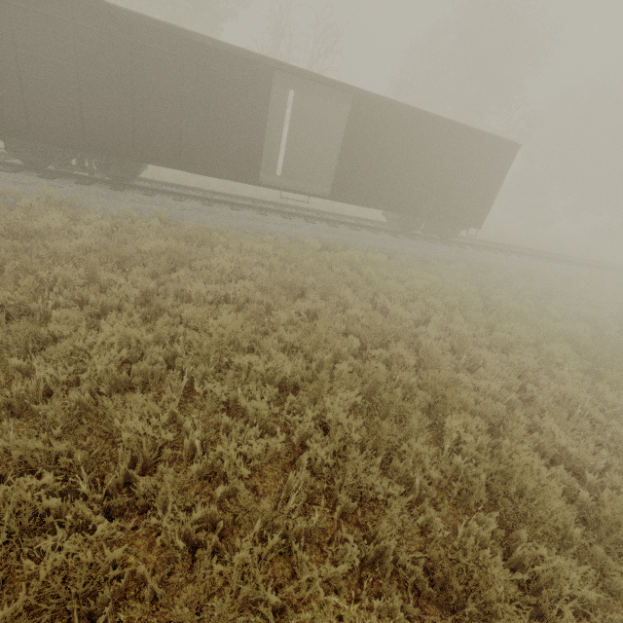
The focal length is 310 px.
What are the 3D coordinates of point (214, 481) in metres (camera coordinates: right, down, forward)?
(-1.10, 1.94, 3.55)

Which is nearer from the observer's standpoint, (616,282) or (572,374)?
(572,374)

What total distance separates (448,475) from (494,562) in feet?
4.00

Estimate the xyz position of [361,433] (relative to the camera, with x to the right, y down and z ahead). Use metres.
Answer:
(0.62, 1.52, 3.87)

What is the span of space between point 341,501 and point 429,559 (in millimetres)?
1079

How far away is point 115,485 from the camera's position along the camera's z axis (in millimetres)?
3117

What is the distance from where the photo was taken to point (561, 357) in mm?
7852

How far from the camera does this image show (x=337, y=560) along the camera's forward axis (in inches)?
123

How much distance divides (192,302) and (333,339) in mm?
2854

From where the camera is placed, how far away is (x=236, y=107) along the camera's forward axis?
389 inches

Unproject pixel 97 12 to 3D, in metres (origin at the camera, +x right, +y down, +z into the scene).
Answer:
(-5.55, -7.78, 8.09)

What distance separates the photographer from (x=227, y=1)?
22.3 meters

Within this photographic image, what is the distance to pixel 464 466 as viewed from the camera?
4.27m

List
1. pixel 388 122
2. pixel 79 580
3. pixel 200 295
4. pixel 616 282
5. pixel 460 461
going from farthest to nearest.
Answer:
pixel 616 282
pixel 388 122
pixel 200 295
pixel 460 461
pixel 79 580

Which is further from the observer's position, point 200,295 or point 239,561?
point 200,295

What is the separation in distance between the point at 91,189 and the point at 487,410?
12.7m

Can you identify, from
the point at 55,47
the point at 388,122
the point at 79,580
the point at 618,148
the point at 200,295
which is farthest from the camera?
the point at 618,148

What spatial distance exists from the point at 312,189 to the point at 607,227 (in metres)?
34.8

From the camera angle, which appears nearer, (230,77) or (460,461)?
(460,461)

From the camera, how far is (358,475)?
11.6ft

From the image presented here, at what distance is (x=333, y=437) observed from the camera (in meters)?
4.18

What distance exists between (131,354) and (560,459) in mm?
6854

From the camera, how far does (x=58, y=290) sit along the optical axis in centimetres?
564
